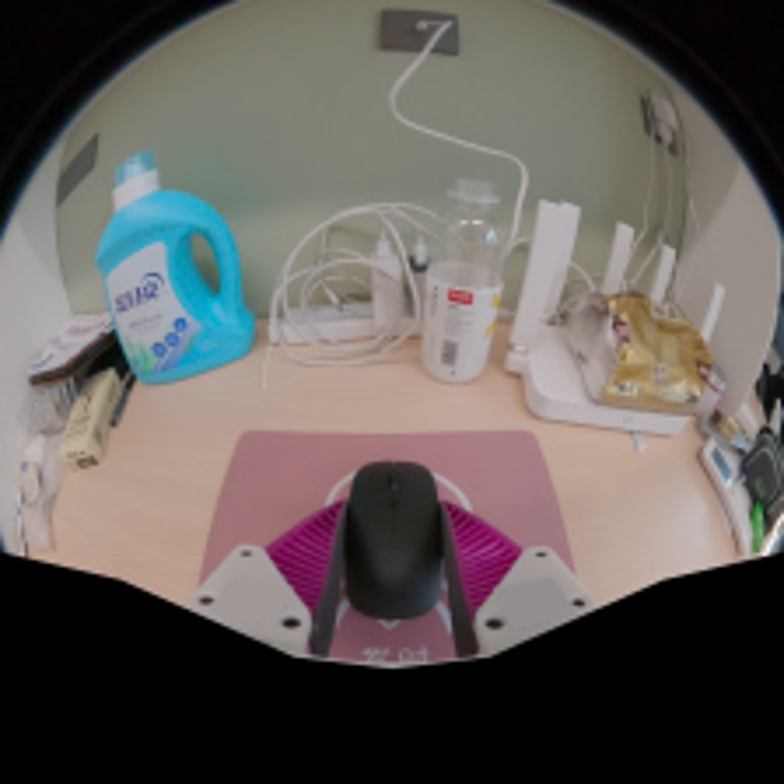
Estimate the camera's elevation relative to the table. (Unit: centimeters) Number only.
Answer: 19.9
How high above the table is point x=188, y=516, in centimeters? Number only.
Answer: 0.0
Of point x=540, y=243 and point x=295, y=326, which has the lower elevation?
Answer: point x=295, y=326
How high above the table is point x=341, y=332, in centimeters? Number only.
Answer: 1.5
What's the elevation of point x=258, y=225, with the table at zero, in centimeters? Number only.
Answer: 13.3
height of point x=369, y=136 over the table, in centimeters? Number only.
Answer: 23.1
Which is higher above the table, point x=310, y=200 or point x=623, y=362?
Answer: point x=310, y=200
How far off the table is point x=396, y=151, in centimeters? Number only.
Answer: 21.0
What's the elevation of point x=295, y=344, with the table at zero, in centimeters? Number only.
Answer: 0.0
